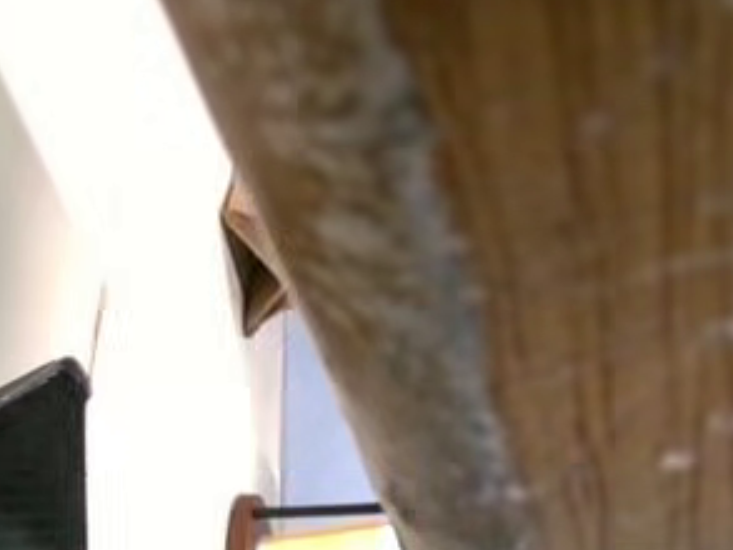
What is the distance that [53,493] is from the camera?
0.312 feet

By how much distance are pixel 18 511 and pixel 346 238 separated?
55 mm

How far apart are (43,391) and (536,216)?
68 mm

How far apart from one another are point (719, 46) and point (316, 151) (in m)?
0.018

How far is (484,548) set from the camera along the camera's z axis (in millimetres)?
65

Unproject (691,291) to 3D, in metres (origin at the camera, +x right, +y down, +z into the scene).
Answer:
(0.016, 0.001, 0.050)

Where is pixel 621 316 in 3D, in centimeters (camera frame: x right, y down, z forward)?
(1.3, 0.2, 5.1)

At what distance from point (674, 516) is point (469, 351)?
20mm

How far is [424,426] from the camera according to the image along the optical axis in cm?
5.7

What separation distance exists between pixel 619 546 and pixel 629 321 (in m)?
0.020

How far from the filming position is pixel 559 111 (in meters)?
0.043

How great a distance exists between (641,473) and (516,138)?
0.025m

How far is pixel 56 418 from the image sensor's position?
0.326 ft

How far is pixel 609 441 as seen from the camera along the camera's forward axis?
57 mm

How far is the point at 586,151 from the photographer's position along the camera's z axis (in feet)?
0.147

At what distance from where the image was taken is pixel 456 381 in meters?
0.054

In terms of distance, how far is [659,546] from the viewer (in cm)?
6.5

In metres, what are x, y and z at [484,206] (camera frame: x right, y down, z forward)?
(0.005, -0.003, 0.046)
